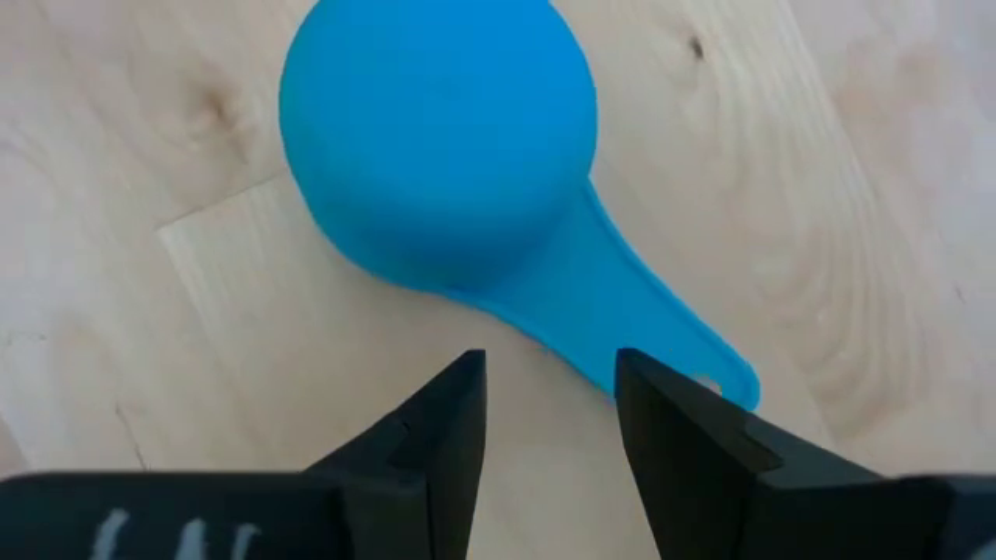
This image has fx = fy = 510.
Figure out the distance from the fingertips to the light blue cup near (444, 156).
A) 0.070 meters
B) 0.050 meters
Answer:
B)
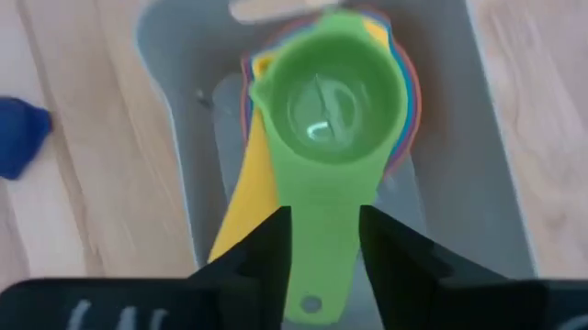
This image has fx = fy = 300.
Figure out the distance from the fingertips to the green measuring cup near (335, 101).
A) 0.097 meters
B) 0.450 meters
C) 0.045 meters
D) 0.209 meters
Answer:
C)
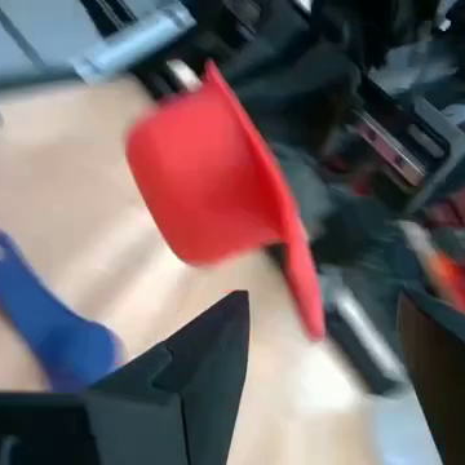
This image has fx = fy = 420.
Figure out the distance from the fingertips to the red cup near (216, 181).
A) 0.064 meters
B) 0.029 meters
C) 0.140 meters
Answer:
A)
